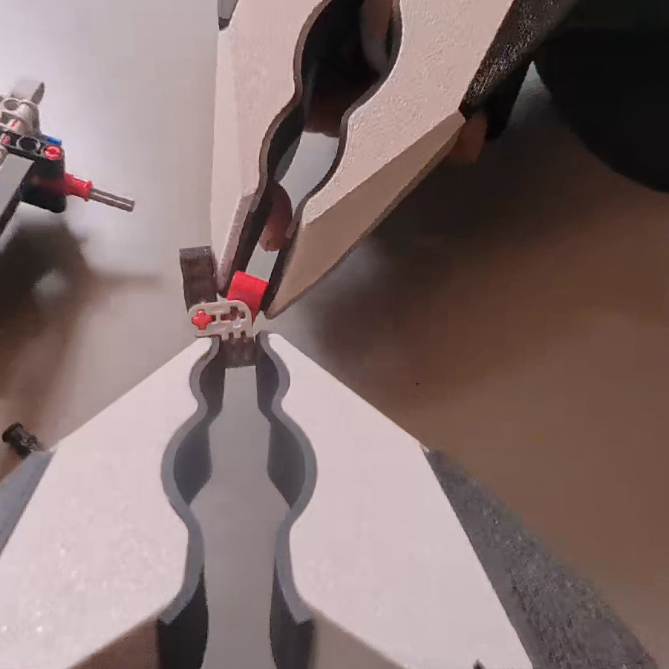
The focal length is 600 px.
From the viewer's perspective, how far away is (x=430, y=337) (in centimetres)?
21.8

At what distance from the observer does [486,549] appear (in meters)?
0.08

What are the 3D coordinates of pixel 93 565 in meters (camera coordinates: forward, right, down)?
(0.069, -0.031, 0.030)

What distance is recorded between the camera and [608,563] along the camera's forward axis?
0.604ft

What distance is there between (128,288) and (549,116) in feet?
0.65

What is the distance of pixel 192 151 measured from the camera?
0.25 meters

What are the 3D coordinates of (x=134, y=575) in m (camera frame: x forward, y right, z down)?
(0.069, -0.025, 0.030)

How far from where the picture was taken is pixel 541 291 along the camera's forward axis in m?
0.24

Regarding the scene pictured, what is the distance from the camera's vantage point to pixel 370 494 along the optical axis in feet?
0.29

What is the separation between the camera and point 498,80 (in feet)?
0.50

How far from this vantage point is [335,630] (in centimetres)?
6.6

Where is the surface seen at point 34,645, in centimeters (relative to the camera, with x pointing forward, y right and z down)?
(5.9, -3.3, 3.5)

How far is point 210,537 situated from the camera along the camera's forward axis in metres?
0.17
